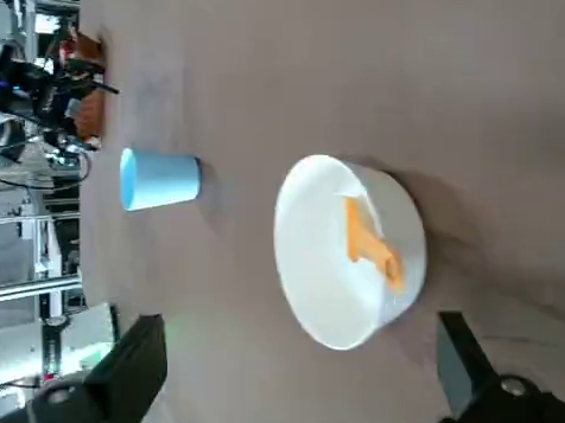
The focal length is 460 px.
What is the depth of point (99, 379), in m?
0.107
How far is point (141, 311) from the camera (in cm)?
88.0
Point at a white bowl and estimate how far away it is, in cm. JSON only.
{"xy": [341, 300], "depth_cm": 30.9}
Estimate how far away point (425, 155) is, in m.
0.276
